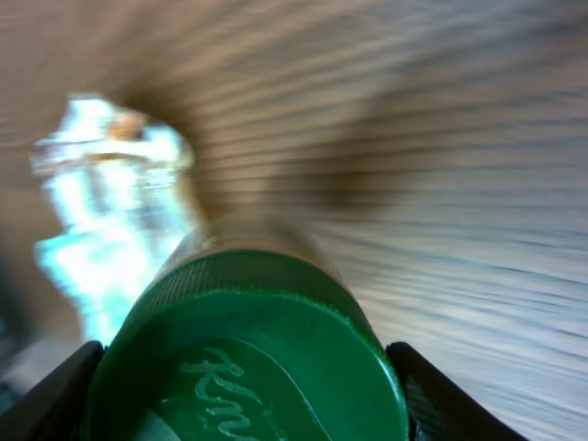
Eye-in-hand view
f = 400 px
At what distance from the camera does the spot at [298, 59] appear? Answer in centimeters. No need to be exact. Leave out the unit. 16
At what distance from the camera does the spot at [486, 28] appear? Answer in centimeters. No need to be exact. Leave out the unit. 13
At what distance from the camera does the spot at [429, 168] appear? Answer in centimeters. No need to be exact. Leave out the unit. 16
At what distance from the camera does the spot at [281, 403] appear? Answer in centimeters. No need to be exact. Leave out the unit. 8
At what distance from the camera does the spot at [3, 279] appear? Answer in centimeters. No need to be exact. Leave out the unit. 46
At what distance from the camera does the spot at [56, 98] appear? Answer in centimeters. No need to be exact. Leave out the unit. 26
